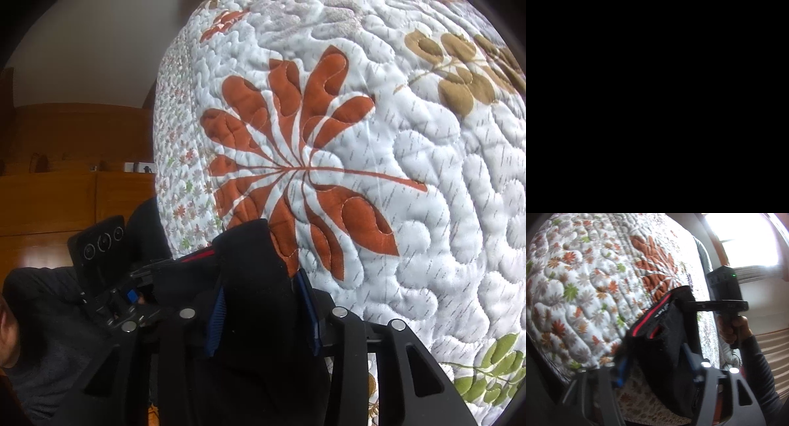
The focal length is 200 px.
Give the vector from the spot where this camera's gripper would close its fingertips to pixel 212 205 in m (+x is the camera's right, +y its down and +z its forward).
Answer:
(-0.051, -0.053, 0.064)

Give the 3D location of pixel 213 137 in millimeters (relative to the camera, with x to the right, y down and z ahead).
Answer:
(-48, -83, 181)

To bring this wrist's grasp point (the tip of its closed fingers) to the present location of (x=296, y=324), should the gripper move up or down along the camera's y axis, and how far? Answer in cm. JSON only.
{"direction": "down", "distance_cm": 2.2}

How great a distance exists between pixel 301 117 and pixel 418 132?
0.236 ft

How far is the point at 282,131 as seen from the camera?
124mm

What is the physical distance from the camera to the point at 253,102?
140mm

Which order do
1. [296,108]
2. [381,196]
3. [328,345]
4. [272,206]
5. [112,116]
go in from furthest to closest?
[112,116] > [272,206] > [296,108] > [381,196] > [328,345]

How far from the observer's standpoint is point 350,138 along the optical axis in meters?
0.093

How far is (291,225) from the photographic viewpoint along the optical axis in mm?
130

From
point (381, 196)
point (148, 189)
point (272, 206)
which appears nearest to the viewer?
point (381, 196)

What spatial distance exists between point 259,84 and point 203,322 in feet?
0.540

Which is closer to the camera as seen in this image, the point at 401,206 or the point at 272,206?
the point at 401,206

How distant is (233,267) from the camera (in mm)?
108

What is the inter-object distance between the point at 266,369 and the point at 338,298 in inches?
2.65

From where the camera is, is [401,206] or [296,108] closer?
[401,206]

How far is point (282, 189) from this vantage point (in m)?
0.131

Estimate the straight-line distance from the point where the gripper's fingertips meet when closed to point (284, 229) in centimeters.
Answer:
3.5

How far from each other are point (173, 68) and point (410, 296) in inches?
17.58

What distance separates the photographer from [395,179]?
8.1 cm

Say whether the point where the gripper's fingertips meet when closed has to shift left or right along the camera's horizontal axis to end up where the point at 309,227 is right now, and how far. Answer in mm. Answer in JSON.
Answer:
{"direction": "right", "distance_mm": 27}

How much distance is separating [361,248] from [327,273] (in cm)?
2.9

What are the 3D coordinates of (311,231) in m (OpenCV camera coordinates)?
(0.029, 0.005, 0.121)

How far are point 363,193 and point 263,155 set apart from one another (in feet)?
0.253

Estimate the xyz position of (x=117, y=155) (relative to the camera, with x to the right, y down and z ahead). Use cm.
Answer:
(-147.4, -68.8, 157.0)

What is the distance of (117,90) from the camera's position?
146.2 cm

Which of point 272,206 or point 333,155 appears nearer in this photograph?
point 333,155

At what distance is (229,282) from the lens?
4.20 inches
